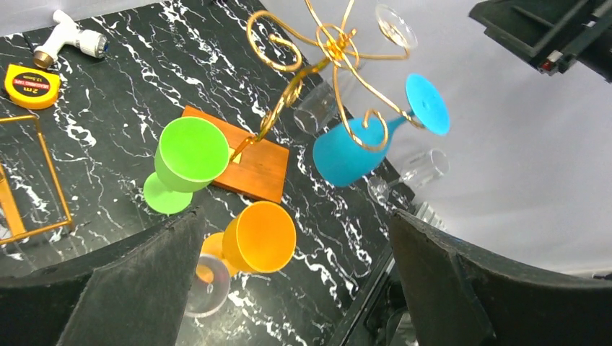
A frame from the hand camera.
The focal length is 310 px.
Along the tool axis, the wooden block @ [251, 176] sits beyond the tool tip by 27.9 cm.
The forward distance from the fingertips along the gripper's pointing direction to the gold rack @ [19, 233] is 8.8 cm.
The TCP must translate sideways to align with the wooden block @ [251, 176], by 8.6 cm to the left.
